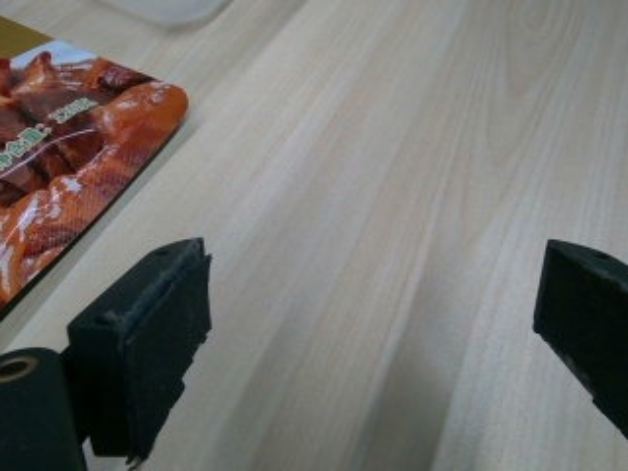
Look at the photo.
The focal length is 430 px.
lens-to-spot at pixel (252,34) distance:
0.20 meters
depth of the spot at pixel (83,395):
0.07 meters
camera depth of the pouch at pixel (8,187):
0.14 meters
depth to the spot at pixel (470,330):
0.14 meters
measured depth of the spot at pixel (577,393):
0.13 meters
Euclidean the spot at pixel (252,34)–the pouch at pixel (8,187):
0.12 meters
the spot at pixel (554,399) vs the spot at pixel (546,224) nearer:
The spot at pixel (554,399)
